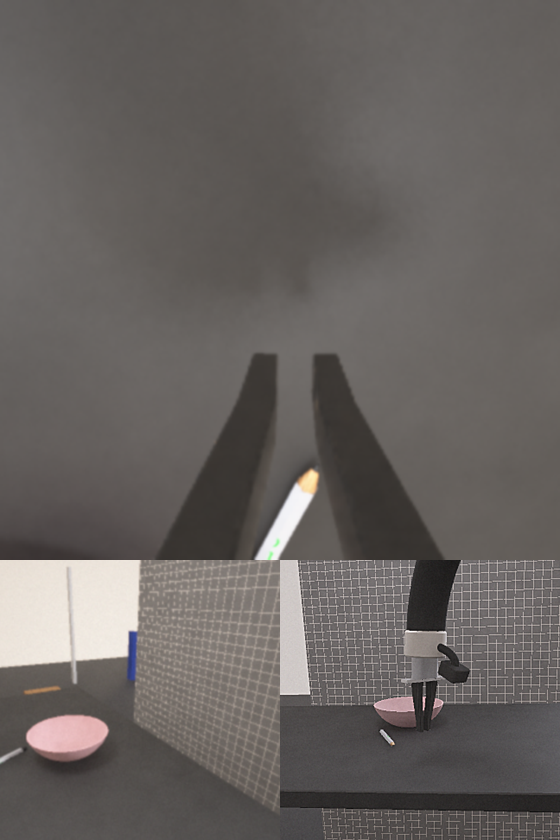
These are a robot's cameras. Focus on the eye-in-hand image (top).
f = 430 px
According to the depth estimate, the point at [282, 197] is 15 cm from the camera.
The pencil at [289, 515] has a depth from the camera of 19 cm.
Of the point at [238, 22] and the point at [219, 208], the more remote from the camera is the point at [219, 208].
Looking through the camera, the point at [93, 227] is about 15 cm away.
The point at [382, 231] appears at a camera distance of 16 cm.
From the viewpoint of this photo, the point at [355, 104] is 14 cm away.
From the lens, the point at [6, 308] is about 16 cm away.
